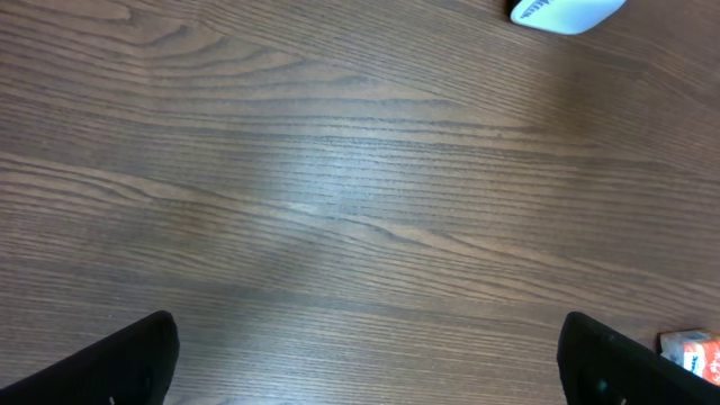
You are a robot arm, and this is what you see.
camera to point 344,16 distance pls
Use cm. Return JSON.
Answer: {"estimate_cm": 31.0}
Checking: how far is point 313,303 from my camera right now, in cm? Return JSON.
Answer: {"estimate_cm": 30.7}
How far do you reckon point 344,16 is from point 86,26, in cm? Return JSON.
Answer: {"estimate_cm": 19.4}
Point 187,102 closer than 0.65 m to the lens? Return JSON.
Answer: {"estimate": true}
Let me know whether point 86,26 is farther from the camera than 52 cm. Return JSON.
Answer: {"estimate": false}
